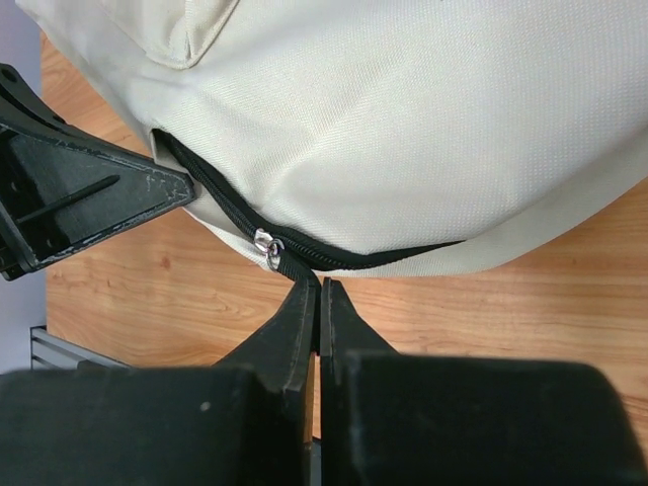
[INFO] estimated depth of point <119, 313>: 19 in
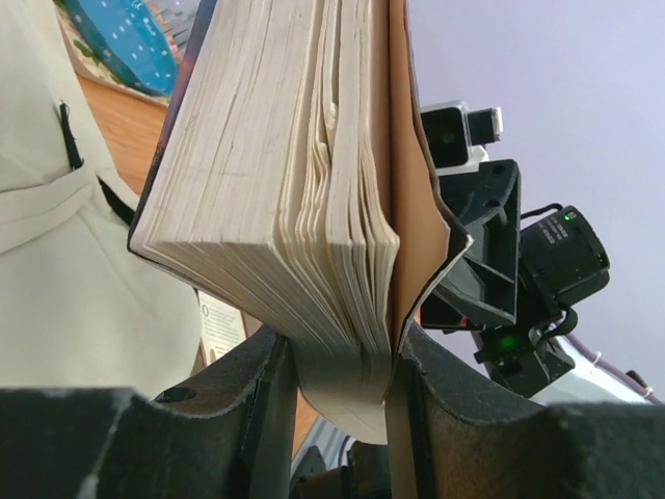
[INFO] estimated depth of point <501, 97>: 29 in
